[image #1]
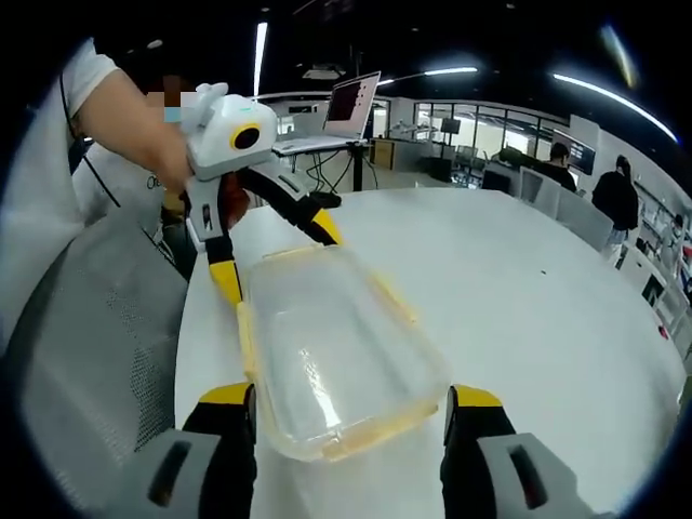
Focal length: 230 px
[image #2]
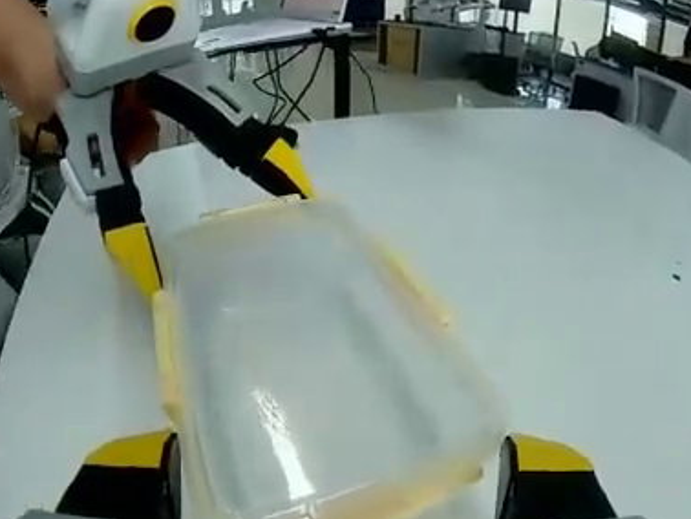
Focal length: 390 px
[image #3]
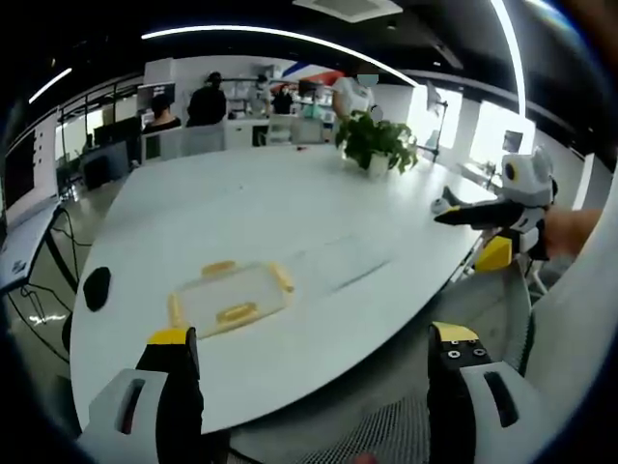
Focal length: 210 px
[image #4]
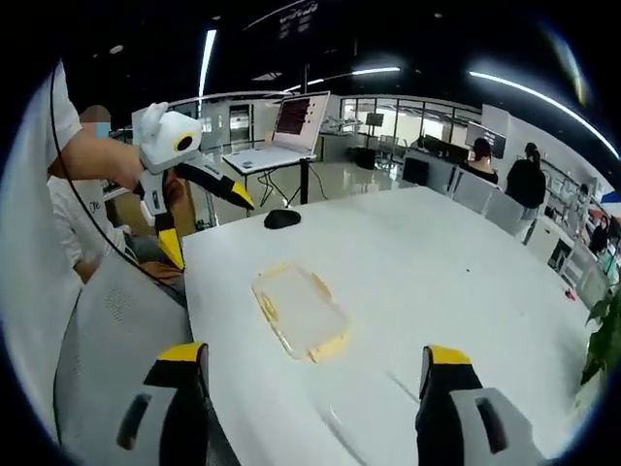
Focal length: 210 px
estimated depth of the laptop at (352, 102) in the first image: 599 millimeters
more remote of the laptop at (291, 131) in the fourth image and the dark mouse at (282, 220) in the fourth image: the laptop
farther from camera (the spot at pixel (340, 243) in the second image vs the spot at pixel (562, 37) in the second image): the spot at pixel (562, 37) in the second image
